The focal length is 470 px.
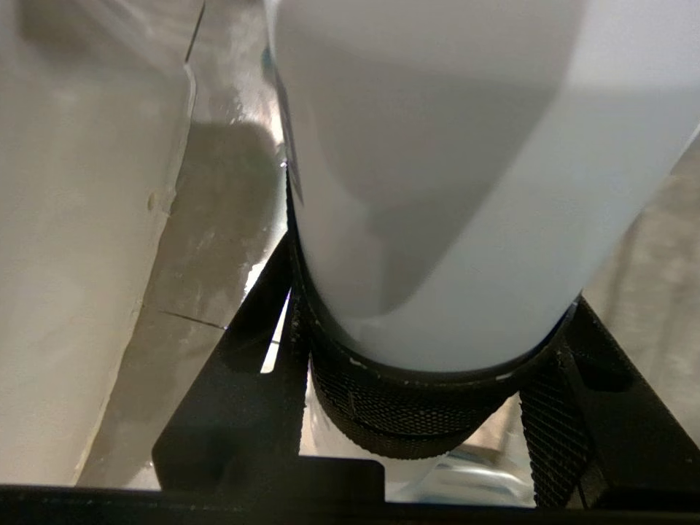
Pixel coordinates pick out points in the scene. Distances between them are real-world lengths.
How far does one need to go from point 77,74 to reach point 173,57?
0.285 ft

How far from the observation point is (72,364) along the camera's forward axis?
424 millimetres

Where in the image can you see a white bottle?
[481,160]

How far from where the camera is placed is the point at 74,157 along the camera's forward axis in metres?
0.418

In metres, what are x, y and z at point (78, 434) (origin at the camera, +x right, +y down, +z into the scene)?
(-0.246, 0.157, 0.434)

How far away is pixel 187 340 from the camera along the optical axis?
458 mm

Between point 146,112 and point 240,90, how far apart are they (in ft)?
0.297

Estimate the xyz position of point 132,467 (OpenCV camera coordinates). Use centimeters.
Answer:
(-20.4, 19.2, 44.6)

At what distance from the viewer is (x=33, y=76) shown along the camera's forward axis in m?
0.399

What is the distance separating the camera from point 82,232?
1.385 feet

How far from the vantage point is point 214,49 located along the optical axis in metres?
0.473

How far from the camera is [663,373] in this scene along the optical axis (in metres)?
0.482

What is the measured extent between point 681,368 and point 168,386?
0.526 meters

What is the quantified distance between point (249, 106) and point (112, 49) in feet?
0.417

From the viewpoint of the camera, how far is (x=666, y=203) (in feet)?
1.593
